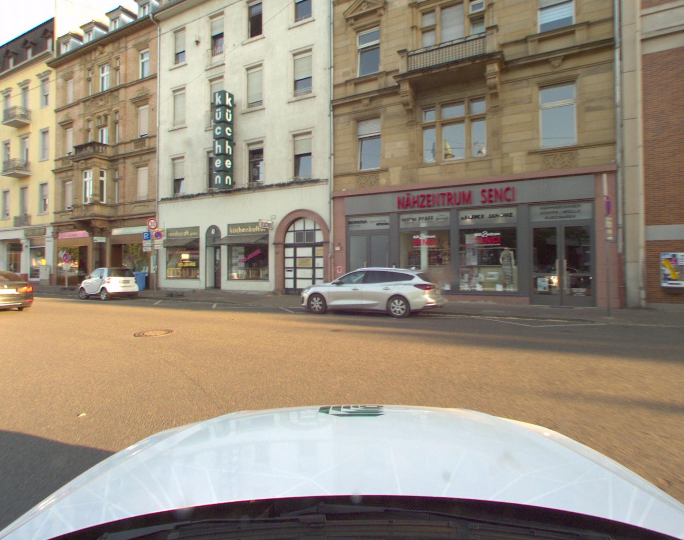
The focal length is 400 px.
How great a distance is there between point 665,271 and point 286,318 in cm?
1142

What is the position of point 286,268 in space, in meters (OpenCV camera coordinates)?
(-2.68, -0.09, 19.00)

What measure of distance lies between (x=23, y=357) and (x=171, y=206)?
55.7 feet

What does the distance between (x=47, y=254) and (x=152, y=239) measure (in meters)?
11.9

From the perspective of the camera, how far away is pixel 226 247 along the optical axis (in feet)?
67.6

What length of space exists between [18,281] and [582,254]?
18375mm

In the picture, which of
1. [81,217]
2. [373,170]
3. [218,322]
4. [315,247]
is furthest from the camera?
[81,217]

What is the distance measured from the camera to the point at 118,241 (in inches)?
975

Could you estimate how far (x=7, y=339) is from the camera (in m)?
8.44

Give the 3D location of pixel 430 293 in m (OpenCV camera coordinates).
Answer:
(2.53, 0.65, 11.37)

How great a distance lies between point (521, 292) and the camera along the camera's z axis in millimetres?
13867

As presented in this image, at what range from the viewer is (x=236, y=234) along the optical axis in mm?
20176

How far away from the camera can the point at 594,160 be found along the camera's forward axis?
506 inches

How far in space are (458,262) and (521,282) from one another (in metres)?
2.31

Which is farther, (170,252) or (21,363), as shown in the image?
(170,252)

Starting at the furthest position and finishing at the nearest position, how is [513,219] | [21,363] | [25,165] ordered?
[25,165]
[513,219]
[21,363]

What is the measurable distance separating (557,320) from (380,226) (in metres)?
7.86

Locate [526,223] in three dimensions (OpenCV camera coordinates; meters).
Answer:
(6.50, -1.65, 13.84)

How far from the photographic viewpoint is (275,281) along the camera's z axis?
749 inches

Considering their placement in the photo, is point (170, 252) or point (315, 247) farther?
point (170, 252)

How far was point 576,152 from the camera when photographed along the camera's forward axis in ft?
43.1

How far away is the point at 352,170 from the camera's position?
17.1 metres

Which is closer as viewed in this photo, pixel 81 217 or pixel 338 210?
pixel 338 210
